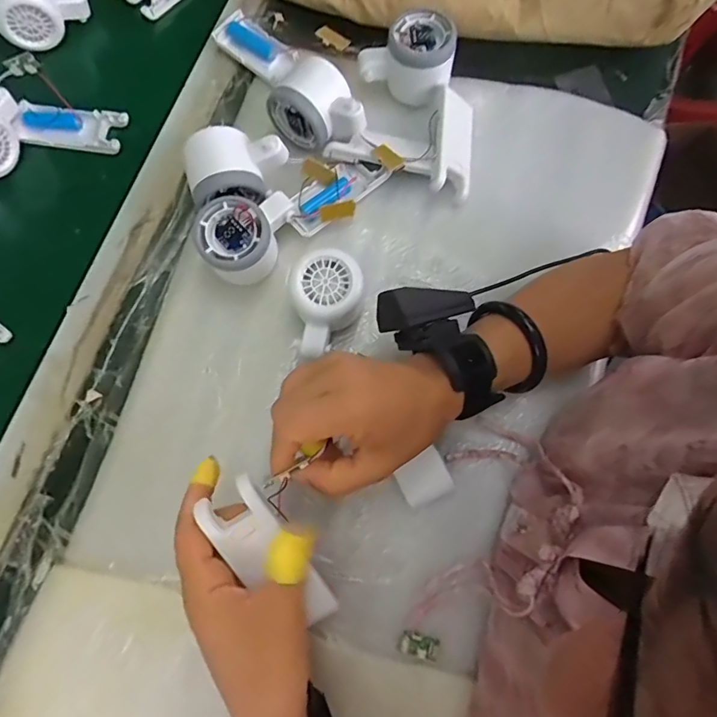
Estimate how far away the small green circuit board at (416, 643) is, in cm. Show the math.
Endpoints: (399, 638), (437, 652)
Physical size: about 3.0 cm
Size in pixels = sqrt((437 - 399)^2 + (652 - 638)^2) = 40 px
Focal length: about 470 px
Depth = focal length * physical size / size in pixels = 470 * 3.0 / 40 = 35.2 cm
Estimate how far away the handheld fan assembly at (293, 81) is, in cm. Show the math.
Endpoints: (236, 10), (328, 142)
Physical size: about 14.4 cm
Size in pixels = sqrt((328 - 236)^2 + (142 - 10)^2) = 161 px
Depth = focal length * physical size / size in pixels = 470 * 14.4 / 161 = 42.0 cm
